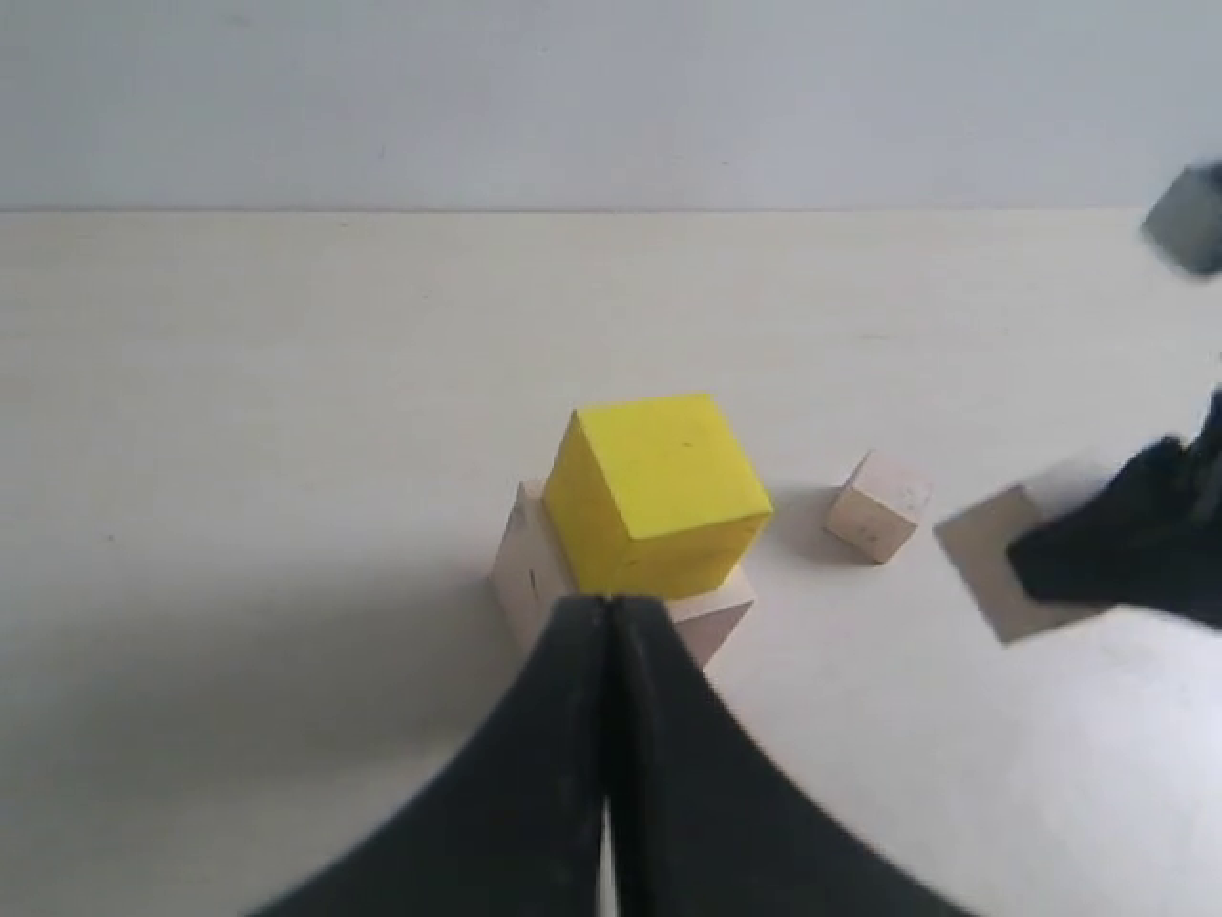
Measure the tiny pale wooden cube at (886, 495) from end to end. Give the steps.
True size ≈ 5.1 cm
Endpoints: (854, 545), (905, 469)
Apparent size = √((905 − 854)² + (545 − 469)²) = 92 px
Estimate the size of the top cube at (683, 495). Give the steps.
True size ≈ 8.8 cm
Endpoints: (548, 513), (760, 486)
Apparent size = √((760 − 548)² + (513 − 486)²) = 214 px
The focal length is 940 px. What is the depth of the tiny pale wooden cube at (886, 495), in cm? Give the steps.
Distance from the camera = focal length × true size / apparent size = 940 × 5.1 / 92 = 52.1 cm
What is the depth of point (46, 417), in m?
0.454
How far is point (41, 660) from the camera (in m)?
0.381
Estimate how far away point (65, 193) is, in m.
0.538
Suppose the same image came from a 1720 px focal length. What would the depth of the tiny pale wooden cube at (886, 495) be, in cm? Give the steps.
Distance from the camera = focal length × true size / apparent size = 1720 × 5.1 / 92 = 95.3 cm
